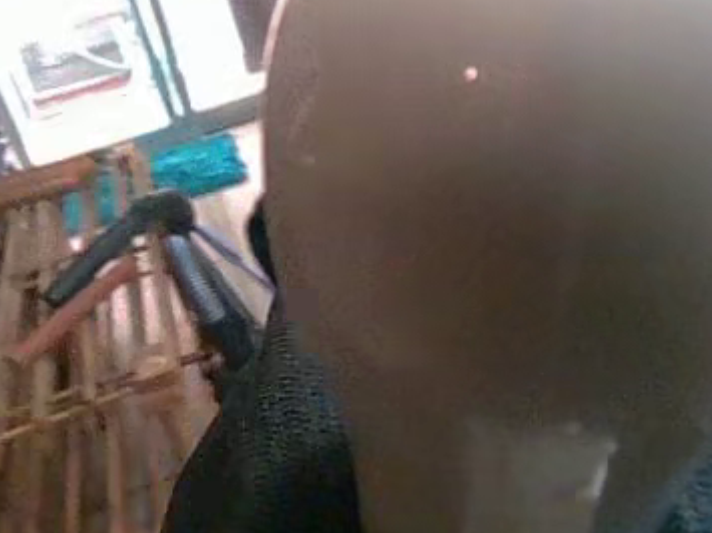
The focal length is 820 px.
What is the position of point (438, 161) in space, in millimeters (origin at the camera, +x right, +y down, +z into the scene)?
(4, -6, 43)

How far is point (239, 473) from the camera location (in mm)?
62

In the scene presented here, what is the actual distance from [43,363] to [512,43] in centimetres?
82.3

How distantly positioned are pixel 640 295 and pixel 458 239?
10 mm

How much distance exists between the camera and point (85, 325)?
2.758 ft

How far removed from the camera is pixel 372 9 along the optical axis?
4.5 centimetres

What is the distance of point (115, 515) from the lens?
87.1 cm

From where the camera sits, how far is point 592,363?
4.7 cm

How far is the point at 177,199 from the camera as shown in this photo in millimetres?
1049

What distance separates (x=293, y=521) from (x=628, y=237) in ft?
0.105

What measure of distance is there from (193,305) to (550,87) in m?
0.947

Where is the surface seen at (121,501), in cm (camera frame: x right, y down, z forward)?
(-24.6, 24.7, 88.4)

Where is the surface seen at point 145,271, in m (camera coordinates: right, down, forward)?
(-0.233, 0.004, 0.921)

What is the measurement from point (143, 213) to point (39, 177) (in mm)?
247

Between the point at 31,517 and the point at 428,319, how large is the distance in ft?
3.159

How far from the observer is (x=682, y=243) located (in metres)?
0.043

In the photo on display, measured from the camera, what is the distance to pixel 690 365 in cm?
4.7

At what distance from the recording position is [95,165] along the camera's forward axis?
1.140 m
